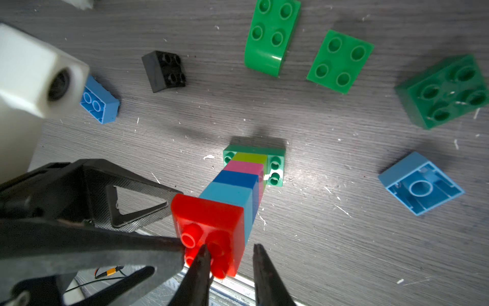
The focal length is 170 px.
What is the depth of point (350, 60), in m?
0.119
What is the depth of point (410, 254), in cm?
16.9
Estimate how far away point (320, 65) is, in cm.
12.3
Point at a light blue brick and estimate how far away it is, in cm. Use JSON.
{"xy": [421, 182], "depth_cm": 13.3}
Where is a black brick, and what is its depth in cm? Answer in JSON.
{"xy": [164, 70], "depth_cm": 16.4}
